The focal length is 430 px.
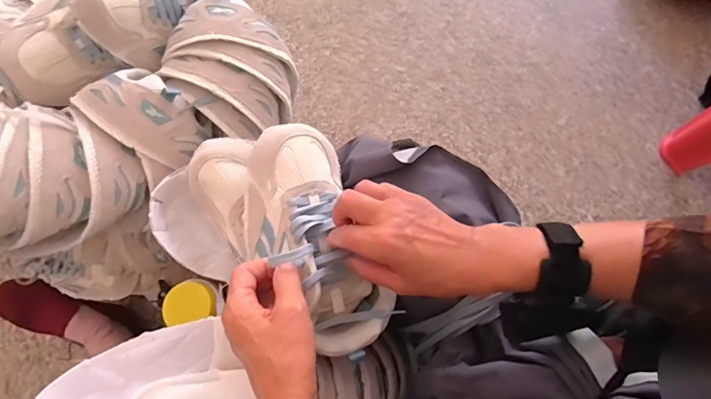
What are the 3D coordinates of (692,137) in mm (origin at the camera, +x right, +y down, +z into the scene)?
(715, -132, 903)

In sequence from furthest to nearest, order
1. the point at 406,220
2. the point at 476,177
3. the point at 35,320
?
the point at 35,320
the point at 476,177
the point at 406,220

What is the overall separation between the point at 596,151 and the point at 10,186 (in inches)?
40.06

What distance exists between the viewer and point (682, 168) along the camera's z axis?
0.92m

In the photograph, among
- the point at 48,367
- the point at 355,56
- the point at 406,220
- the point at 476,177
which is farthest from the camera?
the point at 355,56

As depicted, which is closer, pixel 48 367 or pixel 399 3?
pixel 48 367

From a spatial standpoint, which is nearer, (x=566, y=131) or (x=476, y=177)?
(x=476, y=177)

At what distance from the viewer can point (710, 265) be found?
0.942 ft

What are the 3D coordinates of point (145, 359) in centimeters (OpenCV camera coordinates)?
(-20.4, 15.6, 41.3)

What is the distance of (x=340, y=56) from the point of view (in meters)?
1.04

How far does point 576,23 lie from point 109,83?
1039 millimetres

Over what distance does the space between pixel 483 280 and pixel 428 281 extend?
41 mm

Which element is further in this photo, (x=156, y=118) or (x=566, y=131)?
(x=566, y=131)

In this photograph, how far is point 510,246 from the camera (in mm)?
333

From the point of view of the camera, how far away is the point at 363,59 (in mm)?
1032

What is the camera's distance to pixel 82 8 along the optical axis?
435mm

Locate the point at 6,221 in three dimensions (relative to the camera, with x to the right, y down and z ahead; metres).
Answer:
(-0.352, 0.022, 0.430)

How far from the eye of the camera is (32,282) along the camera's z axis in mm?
688

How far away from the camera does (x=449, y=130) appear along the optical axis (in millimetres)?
946

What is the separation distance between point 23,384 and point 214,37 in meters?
0.81

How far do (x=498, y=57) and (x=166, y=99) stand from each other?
31.91 inches

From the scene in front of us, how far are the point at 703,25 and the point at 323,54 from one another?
0.93 m

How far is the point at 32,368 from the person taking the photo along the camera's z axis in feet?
2.77
